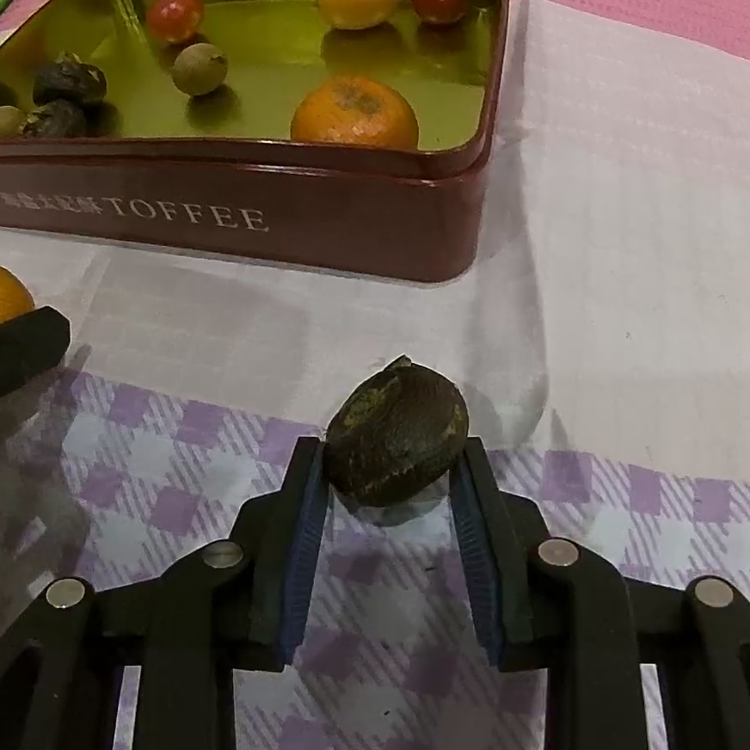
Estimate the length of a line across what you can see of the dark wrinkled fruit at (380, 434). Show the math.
Real size ≈ 2.7 cm
Opposite edges: (339, 410), (447, 473)
Size in the image = √((447 - 339)² + (473 - 410)²) = 125 px
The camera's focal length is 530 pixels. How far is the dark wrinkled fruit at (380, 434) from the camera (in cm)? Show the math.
Distance from the camera = focal length × real size / size in the image = 530 × 2.7 / 125 = 11.4 cm
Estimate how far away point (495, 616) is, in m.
0.070
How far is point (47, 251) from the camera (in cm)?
17.8
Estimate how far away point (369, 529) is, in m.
0.127
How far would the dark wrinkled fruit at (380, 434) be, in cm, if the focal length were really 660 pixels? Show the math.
Distance from the camera = focal length × real size / size in the image = 660 × 2.7 / 125 = 14.3 cm
